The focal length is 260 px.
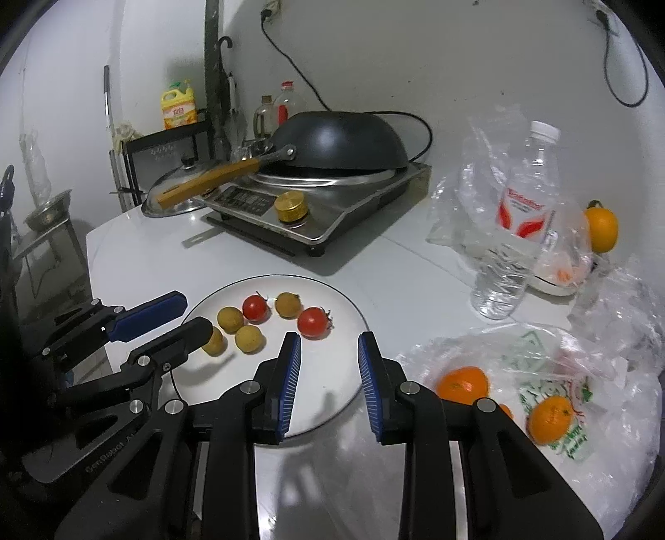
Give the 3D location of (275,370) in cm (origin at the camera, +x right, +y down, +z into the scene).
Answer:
(-2.0, 3.7, 8.9)

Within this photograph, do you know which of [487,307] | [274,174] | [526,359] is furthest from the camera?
[274,174]

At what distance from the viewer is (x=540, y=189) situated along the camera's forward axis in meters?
0.168

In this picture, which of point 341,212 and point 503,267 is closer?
point 503,267

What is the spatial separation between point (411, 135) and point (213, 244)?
0.518 meters

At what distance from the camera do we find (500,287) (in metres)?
0.241

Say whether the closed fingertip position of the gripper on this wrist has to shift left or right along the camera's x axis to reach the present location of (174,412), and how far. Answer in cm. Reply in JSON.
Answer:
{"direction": "left", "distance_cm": 5.0}

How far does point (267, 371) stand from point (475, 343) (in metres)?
0.161

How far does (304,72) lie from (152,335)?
798 mm

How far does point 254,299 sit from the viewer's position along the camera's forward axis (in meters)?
0.245

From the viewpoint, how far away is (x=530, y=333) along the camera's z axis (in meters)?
0.187

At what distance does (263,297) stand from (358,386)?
0.143 meters

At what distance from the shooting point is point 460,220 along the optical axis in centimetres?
34.4

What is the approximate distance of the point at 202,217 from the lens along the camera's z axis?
487mm

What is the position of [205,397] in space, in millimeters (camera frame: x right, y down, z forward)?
(-104, 106, 179)

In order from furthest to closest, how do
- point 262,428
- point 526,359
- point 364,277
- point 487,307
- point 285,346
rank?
point 364,277 → point 487,307 → point 526,359 → point 285,346 → point 262,428

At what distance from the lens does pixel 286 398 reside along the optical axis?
0.079 meters

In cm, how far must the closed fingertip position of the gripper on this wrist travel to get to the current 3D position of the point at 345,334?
10.3

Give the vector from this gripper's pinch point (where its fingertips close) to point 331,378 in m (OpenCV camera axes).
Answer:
(0.001, 0.053, 0.073)

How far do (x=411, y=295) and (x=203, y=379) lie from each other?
0.809ft

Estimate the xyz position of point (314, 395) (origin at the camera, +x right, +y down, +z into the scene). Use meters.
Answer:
(-0.011, 0.100, 0.190)

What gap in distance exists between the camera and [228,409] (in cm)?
6.6

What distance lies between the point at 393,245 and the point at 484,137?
0.216 m

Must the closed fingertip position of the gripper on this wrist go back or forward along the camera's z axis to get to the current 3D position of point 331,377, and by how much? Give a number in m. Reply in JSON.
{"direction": "forward", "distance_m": 0.074}

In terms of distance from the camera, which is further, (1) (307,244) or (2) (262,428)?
(1) (307,244)

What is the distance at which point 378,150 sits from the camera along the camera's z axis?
414 millimetres
